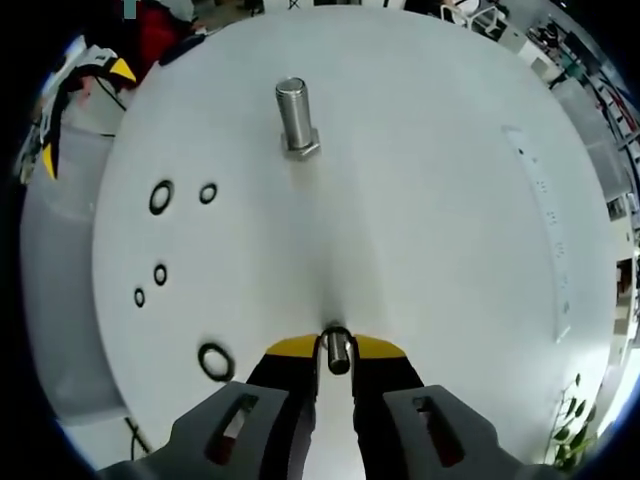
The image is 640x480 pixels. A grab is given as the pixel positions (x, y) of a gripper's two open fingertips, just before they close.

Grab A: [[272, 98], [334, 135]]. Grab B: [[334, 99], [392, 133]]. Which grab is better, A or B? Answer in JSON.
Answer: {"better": "A", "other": "misses"}

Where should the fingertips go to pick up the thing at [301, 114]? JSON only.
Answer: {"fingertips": [[266, 126], [325, 116]]}

